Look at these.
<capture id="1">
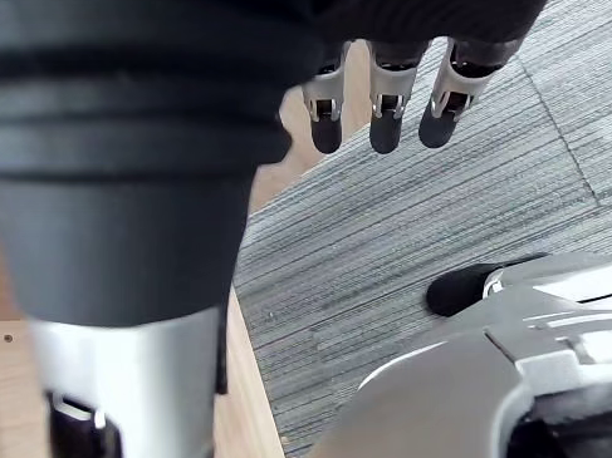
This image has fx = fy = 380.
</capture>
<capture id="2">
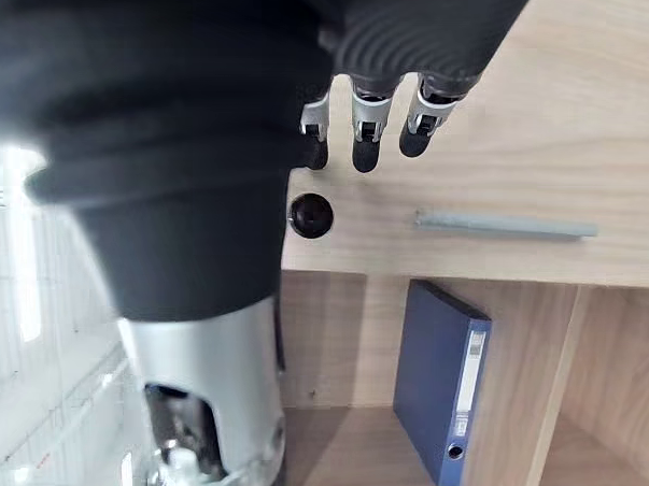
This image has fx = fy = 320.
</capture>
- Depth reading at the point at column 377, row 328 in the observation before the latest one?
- About 610 mm
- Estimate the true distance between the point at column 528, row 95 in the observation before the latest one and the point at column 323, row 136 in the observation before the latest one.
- About 545 mm
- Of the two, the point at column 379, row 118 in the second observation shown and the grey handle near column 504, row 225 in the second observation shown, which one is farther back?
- The grey handle near column 504, row 225 in the second observation shown
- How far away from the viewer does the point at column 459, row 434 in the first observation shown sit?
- About 87 mm
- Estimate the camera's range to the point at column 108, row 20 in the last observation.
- About 48 mm
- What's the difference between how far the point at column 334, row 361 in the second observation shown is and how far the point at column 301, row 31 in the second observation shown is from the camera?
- About 605 mm
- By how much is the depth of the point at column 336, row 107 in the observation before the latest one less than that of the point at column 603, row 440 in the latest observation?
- 449 mm
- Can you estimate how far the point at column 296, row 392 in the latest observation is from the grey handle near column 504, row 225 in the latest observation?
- About 540 mm
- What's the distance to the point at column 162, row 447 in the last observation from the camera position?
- About 69 mm
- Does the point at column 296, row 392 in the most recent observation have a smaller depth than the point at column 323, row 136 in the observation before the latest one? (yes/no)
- No
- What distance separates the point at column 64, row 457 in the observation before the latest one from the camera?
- About 65 mm
